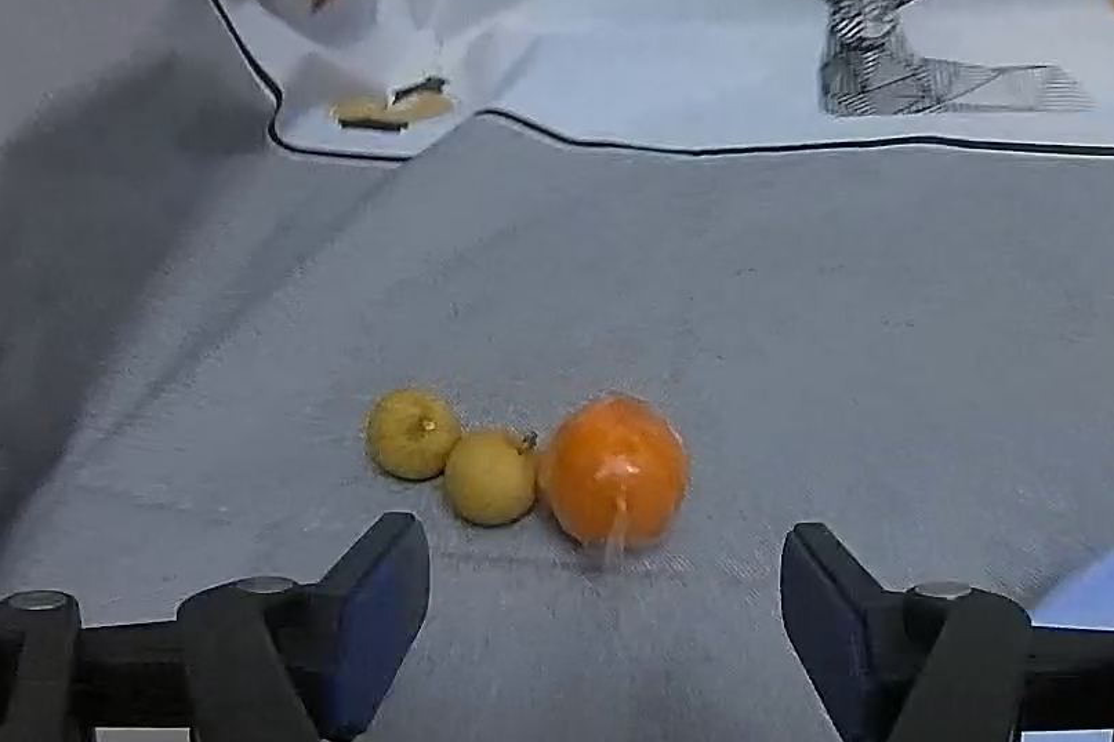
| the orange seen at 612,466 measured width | 38 millimetres. |
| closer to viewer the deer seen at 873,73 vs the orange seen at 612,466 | The orange. |
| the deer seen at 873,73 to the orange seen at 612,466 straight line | 279 millimetres. |
